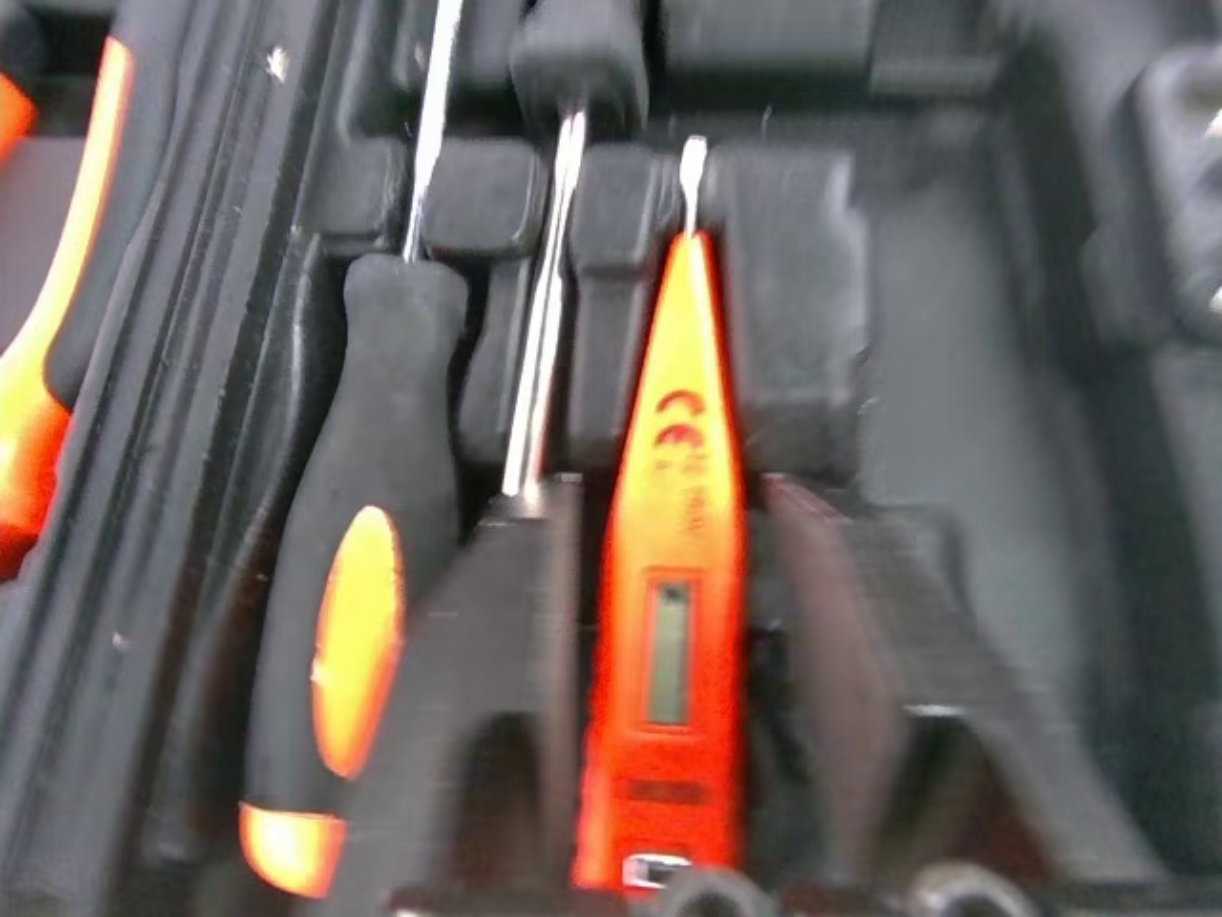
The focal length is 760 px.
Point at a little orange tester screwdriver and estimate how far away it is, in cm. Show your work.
Location: (657, 572)
Edge pixels: (614, 510), (745, 522)
Apparent size = sqrt((745 - 614)**2 + (522 - 510)**2) = 132 px
True size ~ 1.6 cm
Depth = focal length * true size / apparent size = 760 * 1.6 / 132 = 9.2 cm
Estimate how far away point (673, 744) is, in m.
0.083
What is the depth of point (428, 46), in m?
0.128
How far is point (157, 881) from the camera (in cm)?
8.6
